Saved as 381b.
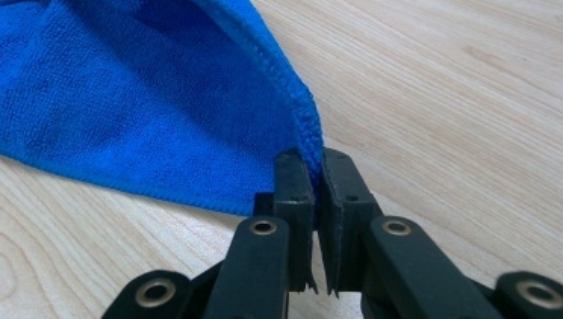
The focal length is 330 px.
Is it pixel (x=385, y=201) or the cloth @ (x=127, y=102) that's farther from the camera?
Depth comparison of pixel (x=385, y=201) and the cloth @ (x=127, y=102): the farther is the cloth @ (x=127, y=102).
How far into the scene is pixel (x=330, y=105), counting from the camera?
The estimated depth of pixel (x=330, y=105) from the camera is 16.2 cm.
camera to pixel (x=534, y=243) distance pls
Pixel (x=534, y=243) has a depth from the camera of 12.3 cm.
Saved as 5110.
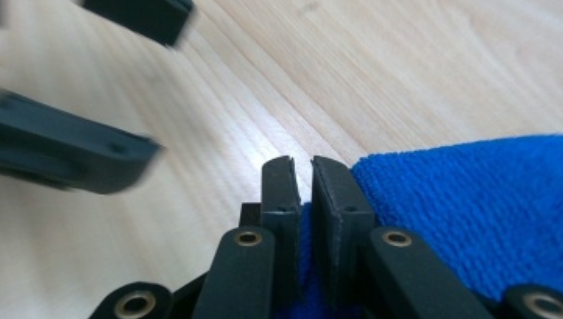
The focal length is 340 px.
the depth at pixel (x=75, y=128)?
By my estimate, pixel (x=75, y=128) is 8.9 cm from the camera.
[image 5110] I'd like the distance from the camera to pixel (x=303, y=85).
The range from the camera to pixel (x=303, y=85) is 17.4 cm.
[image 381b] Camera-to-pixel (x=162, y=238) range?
The depth of pixel (x=162, y=238) is 13.1 cm.
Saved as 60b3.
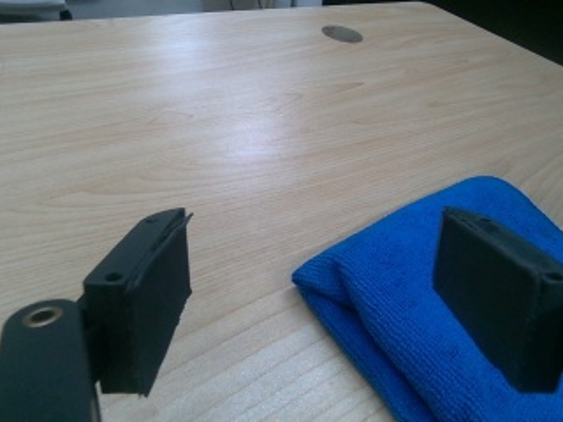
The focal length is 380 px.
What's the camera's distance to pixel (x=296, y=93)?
Pixel (x=296, y=93) is at a depth of 32.2 cm.
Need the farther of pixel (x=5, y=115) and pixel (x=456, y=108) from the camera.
Looking at pixel (x=5, y=115) and pixel (x=456, y=108), the one further back is pixel (x=456, y=108).
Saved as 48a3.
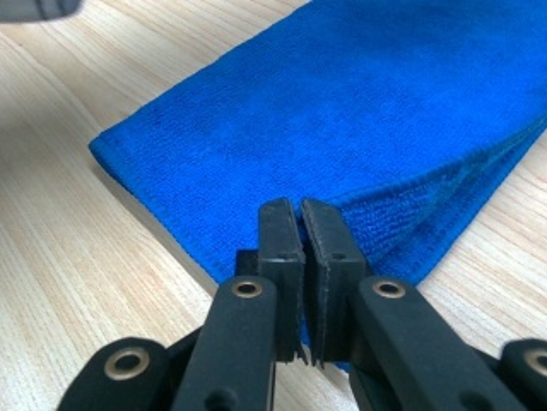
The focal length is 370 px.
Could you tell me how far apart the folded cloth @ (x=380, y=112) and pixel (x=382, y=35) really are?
Measured point to point, the folded cloth @ (x=380, y=112) and pixel (x=382, y=35) are 6.0 cm apart.
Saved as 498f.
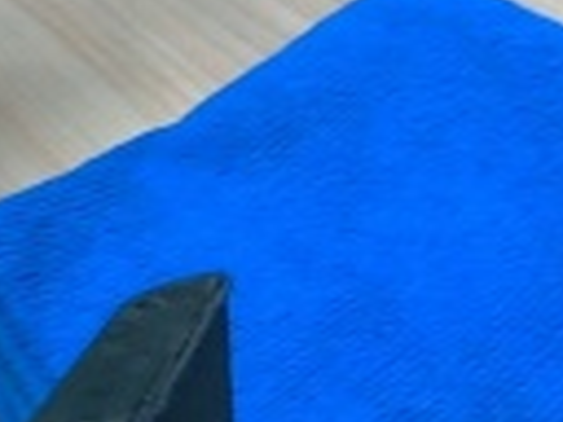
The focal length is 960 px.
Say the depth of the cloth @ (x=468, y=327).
Seen from the camera, the cloth @ (x=468, y=327) lies at a depth of 16.6 cm.
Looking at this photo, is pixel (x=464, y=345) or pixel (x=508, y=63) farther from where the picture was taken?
Between pixel (x=464, y=345) and pixel (x=508, y=63), the object deeper in the scene is pixel (x=508, y=63).
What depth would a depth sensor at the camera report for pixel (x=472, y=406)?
Pixel (x=472, y=406) is at a depth of 15.5 cm.
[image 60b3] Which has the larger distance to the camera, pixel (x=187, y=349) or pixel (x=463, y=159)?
Measured from the camera, the farther of pixel (x=187, y=349) and pixel (x=463, y=159) is pixel (x=463, y=159).
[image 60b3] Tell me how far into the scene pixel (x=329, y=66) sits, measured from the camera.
The distance between the lens and pixel (x=329, y=66) is 37.3 cm.
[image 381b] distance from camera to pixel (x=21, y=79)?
From the lens, pixel (x=21, y=79) is about 15.4 cm away.
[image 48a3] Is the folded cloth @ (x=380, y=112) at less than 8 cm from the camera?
no
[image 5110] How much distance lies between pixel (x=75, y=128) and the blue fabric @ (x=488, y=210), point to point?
The vector from pixel (x=75, y=128) to the blue fabric @ (x=488, y=210) has a length of 12.5 cm.
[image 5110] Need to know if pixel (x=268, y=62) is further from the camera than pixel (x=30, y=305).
yes
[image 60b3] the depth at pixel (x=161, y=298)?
Looking through the camera, pixel (x=161, y=298) is about 7.5 cm away.
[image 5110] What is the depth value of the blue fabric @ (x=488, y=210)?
The camera sees the blue fabric @ (x=488, y=210) at a depth of 10.9 cm.
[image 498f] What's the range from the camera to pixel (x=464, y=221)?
The distance from the camera to pixel (x=464, y=221) is 18.2 cm.
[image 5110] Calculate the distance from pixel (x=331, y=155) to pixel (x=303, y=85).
From pixel (x=331, y=155) to pixel (x=303, y=85) it is 4.4 cm.
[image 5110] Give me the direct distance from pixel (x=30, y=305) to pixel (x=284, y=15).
The estimated distance from pixel (x=284, y=15) to pixel (x=30, y=305) is 18.8 cm.
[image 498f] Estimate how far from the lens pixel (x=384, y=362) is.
The camera sees pixel (x=384, y=362) at a depth of 16.6 cm.
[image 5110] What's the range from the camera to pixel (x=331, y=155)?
Pixel (x=331, y=155) sits 15.1 cm from the camera.
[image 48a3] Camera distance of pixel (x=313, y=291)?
Pixel (x=313, y=291) has a depth from the camera of 8.0 cm.
